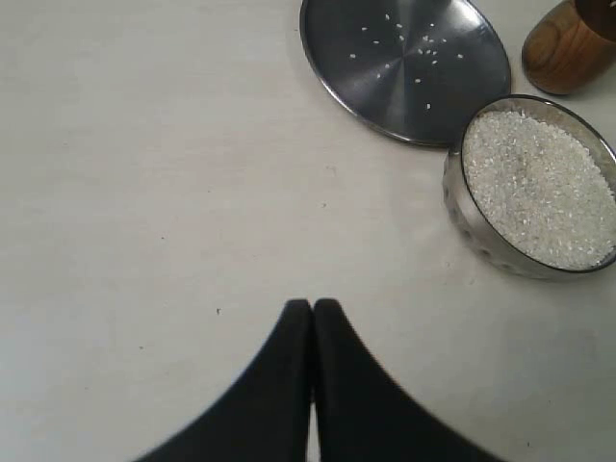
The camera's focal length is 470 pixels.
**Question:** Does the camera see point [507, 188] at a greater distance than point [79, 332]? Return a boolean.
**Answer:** True

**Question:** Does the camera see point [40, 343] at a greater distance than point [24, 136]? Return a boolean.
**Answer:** False

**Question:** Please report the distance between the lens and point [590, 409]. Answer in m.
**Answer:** 0.343 m

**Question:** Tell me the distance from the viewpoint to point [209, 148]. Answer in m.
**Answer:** 0.350 m

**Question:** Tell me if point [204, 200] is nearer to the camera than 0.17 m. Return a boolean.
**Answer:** False

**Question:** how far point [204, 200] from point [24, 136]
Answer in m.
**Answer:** 0.125 m

